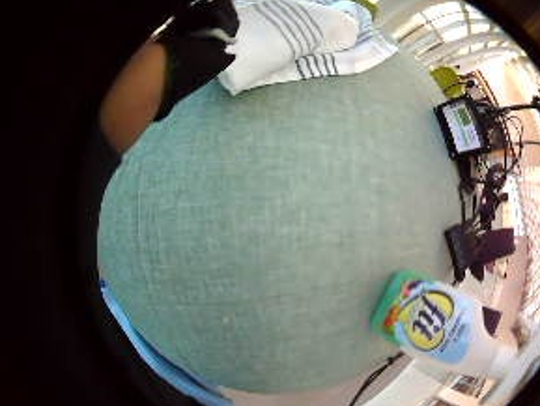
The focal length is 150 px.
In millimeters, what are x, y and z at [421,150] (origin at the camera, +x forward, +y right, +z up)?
(130, 203, 80)

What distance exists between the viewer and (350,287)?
0.113m

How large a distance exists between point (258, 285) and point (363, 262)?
3.77 inches

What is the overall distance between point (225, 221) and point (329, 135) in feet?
0.384

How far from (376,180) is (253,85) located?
0.505 ft

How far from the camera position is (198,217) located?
0.117 meters

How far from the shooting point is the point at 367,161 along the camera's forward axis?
125 mm

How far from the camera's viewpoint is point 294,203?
0.119m

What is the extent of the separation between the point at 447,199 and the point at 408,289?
0.176 m

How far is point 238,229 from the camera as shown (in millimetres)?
117

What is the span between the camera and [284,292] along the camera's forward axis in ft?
0.367

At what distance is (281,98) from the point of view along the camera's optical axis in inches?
5.06

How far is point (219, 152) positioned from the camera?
0.400 ft

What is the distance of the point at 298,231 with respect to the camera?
11.7 cm

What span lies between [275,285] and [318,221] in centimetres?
6.3

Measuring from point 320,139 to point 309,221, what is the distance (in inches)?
2.92

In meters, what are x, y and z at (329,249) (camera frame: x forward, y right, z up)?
(0.116, 0.048, -0.039)

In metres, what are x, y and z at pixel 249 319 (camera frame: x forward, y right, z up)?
(0.109, -0.025, -0.098)
